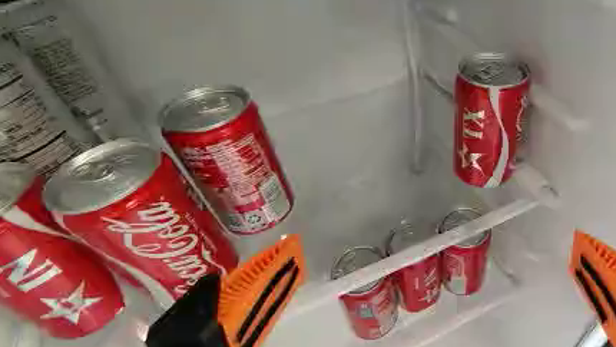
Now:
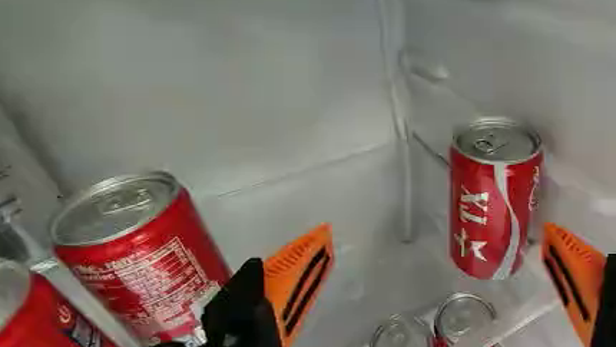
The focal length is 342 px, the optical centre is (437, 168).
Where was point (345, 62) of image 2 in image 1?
[365, 4]
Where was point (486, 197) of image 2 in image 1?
[482, 115]
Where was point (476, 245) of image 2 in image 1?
[474, 157]
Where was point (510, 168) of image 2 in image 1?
[502, 91]
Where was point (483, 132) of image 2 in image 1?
[483, 64]
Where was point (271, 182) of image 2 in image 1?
[300, 112]
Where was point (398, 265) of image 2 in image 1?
[408, 192]
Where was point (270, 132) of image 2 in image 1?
[299, 66]
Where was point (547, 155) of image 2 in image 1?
[534, 84]
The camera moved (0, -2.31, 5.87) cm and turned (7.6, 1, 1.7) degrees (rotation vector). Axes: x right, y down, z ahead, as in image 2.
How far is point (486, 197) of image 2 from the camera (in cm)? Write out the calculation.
Same point in image 1: (482, 115)
Lens distortion: small
Without the rotation = (482, 115) rotated by (-7.6, -1, -1.7) degrees = (475, 160)
Parallax in y = 160 - 197 = -37 px
Pixels from centre = 160 - 168 = -8 px
Depth = (focal length * move down - pixels from centre * move ahead) / parallax = (342 * (-2.31) - (-8) * 5.87) / (-37) = (-790.02 - (-46.96)) / (-37) = -743.06 / (-37) = 20.1 cm
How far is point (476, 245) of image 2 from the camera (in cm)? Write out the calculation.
Same point in image 1: (474, 157)
Lens distortion: small
Without the rotation = (474, 157) rotated by (-7.6, -1, -1.7) degrees = (468, 201)
Parallax in y = 201 - 245 = -44 px
Pixels from centre = 201 - 168 = 33 px
Depth = (focal length * move down - pixels from centre * move ahead) / parallax = (342 * (-2.31) - 33 * 5.87) / (-44) = (-790.02 - 193.71) / (-44) = -983.73 / (-44) = 22.4 cm
